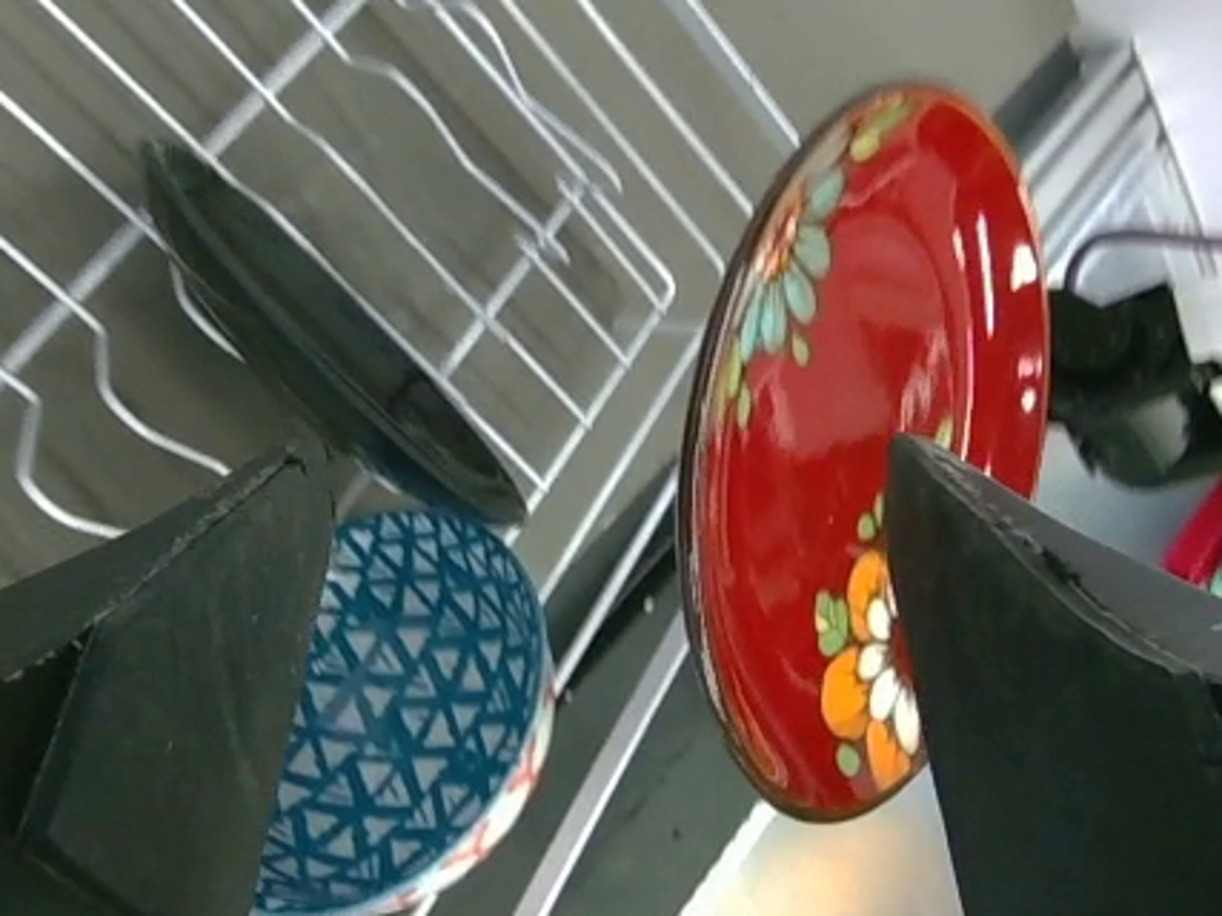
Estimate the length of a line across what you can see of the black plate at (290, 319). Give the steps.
Physical size ~ 12.6 cm
Opposite edges: (146, 178), (491, 522)
Size in pixels = sqrt((491 - 146)**2 + (522 - 178)**2) = 487 px
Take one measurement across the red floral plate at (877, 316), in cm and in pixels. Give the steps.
Physical size ~ 15.3 cm
Opposite edges: (788, 812), (933, 87)
Size in pixels = sqrt((933 - 788)**2 + (812 - 87)**2) = 739 px
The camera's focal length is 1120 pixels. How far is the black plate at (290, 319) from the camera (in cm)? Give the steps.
Depth = focal length * physical size / size in pixels = 1120 * 12.6 / 487 = 29.0 cm
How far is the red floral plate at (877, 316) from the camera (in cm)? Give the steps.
Depth = focal length * physical size / size in pixels = 1120 * 15.3 / 739 = 23.2 cm
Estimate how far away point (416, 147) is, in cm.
41.8
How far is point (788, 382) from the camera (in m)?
0.23
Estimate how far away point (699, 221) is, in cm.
50.9
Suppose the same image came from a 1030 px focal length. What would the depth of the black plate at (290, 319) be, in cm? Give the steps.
Depth = focal length * physical size / size in pixels = 1030 * 12.6 / 487 = 26.6 cm
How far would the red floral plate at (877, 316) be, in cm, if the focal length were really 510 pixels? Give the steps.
Depth = focal length * physical size / size in pixels = 510 * 15.3 / 739 = 10.6 cm
